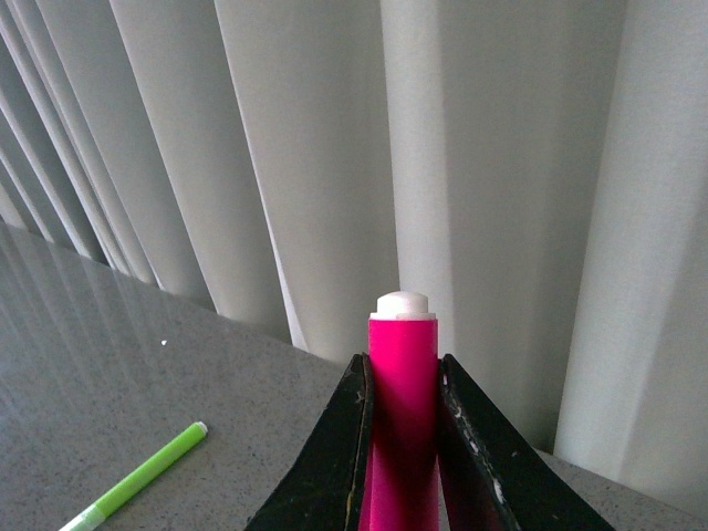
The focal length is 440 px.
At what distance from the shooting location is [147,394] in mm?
463

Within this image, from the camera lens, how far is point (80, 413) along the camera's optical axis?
0.45m

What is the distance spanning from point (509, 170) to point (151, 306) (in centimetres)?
53.8

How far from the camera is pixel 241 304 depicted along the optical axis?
21.48 inches

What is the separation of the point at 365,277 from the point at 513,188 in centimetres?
16.8

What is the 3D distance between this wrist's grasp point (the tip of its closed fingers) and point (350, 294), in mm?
336

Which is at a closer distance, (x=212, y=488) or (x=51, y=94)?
(x=212, y=488)

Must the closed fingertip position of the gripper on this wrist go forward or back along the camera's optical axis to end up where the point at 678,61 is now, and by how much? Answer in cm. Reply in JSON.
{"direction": "forward", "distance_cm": 8.0}

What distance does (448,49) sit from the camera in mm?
234

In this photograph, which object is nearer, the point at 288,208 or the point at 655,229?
the point at 655,229

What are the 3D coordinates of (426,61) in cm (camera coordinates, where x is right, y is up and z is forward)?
(3.8, 11.1, 23.3)

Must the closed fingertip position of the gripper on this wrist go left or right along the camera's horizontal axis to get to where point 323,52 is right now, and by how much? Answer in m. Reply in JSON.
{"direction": "left", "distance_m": 0.031}

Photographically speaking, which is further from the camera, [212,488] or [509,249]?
[212,488]

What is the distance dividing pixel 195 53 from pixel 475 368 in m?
0.37

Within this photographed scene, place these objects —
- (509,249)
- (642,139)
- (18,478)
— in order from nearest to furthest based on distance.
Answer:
(642,139)
(509,249)
(18,478)

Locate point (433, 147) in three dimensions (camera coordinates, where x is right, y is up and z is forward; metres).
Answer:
(0.046, 0.072, 0.257)

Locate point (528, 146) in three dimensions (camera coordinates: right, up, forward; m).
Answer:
(0.115, 0.082, 0.290)

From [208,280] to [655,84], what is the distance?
0.47m

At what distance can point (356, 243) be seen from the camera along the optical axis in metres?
0.41

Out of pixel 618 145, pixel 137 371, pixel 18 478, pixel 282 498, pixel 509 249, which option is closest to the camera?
pixel 282 498

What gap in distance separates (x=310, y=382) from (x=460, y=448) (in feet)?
1.29

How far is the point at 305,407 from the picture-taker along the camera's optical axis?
0.42 m

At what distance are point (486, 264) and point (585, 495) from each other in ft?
0.58

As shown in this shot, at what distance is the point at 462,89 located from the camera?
9.76 inches

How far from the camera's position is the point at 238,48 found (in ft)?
1.05

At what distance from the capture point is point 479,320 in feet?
1.11

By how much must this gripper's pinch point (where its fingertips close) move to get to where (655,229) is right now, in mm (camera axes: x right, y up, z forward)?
(141, 43, 115)
